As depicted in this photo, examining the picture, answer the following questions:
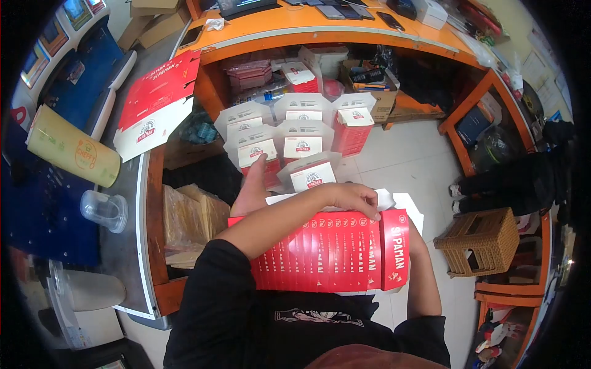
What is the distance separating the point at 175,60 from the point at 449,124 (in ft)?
5.847

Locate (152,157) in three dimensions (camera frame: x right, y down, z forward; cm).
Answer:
(-34.9, -6.5, 38.3)

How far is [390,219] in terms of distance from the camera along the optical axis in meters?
0.349

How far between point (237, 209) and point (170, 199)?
0.672 feet

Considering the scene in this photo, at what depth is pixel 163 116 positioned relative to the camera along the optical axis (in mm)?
366

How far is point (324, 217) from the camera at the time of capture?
392 millimetres

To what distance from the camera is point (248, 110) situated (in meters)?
0.858

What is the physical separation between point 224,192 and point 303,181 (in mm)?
623

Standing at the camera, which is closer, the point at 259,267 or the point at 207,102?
the point at 259,267

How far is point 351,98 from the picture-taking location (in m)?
0.848

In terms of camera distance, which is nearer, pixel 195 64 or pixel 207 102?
pixel 195 64

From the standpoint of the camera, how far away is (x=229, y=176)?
1148mm

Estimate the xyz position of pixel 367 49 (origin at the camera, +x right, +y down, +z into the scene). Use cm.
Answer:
(60.1, -106.0, 114.7)

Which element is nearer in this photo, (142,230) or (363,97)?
(142,230)

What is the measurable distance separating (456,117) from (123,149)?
1.956 meters

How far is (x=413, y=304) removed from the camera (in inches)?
12.86

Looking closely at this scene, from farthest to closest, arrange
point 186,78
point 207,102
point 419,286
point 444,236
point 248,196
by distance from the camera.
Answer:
point 444,236 > point 207,102 > point 248,196 > point 186,78 > point 419,286

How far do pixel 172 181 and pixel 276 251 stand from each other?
1131 mm

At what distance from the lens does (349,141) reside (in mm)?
985

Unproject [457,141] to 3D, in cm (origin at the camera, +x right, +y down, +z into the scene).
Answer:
(130.4, -32.5, 104.0)

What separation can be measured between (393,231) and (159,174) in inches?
22.50

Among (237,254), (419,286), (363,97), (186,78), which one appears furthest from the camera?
(363,97)

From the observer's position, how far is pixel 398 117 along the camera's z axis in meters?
1.136
